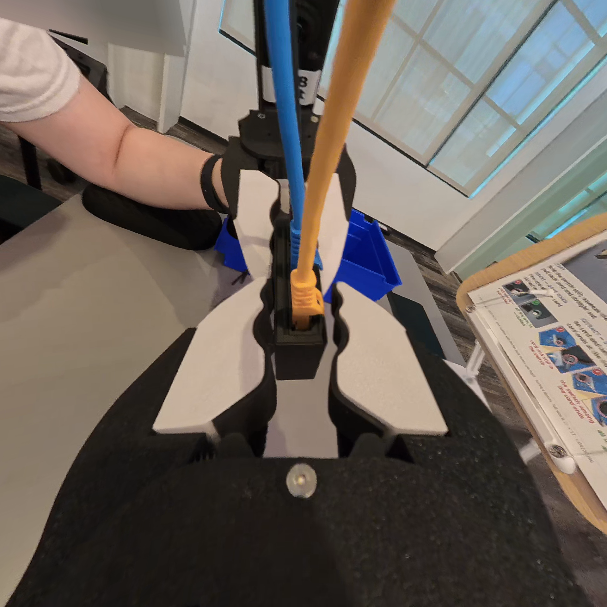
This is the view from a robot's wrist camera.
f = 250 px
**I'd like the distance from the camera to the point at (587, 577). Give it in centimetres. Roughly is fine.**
The point at (587, 577) sits about 124 cm away.

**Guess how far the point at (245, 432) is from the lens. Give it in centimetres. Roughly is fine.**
The camera is 7 cm from the point at (245, 432).

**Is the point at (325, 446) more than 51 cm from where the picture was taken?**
no

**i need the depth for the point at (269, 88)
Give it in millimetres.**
Looks like 181 mm.

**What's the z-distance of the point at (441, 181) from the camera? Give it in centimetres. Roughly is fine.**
The camera is 283 cm from the point at (441, 181).

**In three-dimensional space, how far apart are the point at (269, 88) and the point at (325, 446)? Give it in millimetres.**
Approximately 339 mm.

